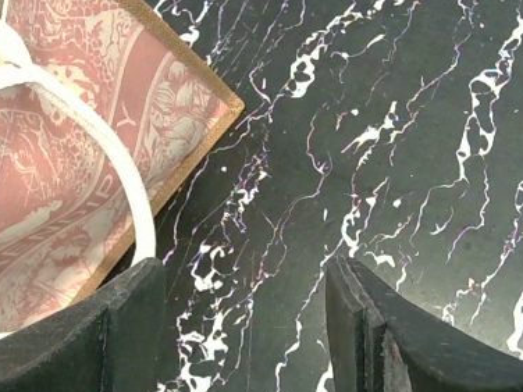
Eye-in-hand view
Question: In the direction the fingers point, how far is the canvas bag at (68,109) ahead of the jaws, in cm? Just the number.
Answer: 14.8

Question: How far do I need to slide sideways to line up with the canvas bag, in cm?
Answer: 10.1 to the left

